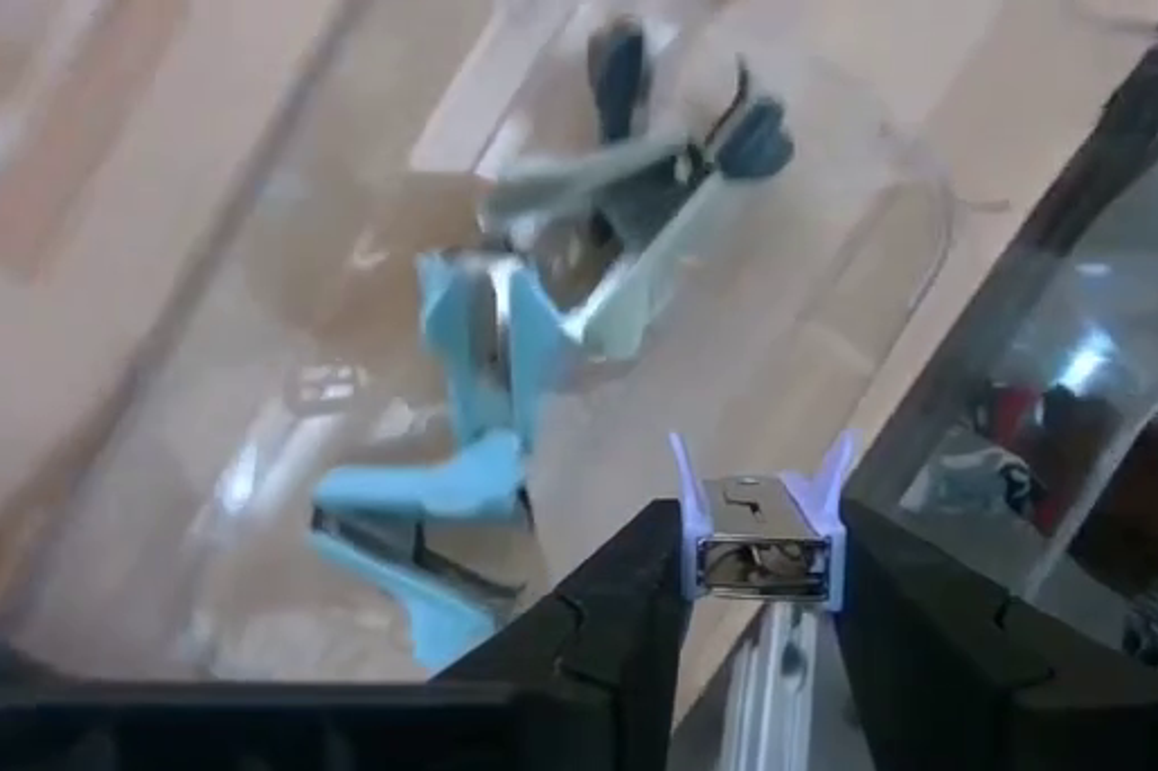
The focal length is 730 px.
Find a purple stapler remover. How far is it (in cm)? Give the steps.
Position in the image: (764, 537)
Opposite edges: (683, 524), (841, 520)
Size in pixels = √((841 - 683)² + (524 - 520)²) = 158 px
True size ≈ 2.0 cm
Distance = focal length × true size / size in pixels = 730 × 2.0 / 158 = 9.2 cm
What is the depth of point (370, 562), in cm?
17.7
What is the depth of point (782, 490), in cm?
10.8
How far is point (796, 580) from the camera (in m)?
0.092
